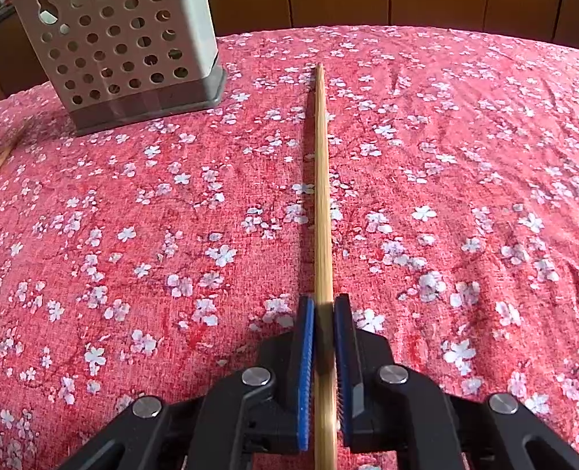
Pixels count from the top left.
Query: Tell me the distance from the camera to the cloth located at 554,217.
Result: 14.1 cm
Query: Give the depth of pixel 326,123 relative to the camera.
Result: 20.2 cm
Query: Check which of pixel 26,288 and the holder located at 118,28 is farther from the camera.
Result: The holder located at 118,28
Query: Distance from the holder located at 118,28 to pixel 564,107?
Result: 32.6 cm
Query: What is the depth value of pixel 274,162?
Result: 19.0 cm
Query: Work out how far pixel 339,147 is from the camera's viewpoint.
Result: 19.1 cm
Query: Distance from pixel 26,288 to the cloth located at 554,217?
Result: 28.4 cm
